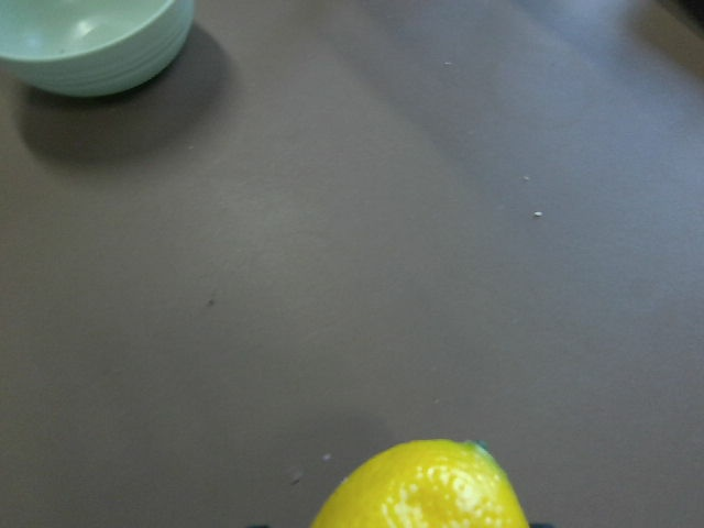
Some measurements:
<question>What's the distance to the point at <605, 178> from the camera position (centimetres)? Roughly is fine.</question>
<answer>28 centimetres</answer>
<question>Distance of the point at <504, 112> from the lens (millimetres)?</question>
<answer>304 millimetres</answer>
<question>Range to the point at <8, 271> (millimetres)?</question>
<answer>268 millimetres</answer>
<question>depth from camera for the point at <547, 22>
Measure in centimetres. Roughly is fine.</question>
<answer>34 centimetres</answer>
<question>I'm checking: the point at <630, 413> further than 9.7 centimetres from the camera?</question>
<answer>yes</answer>
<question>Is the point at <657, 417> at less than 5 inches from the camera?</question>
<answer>no</answer>
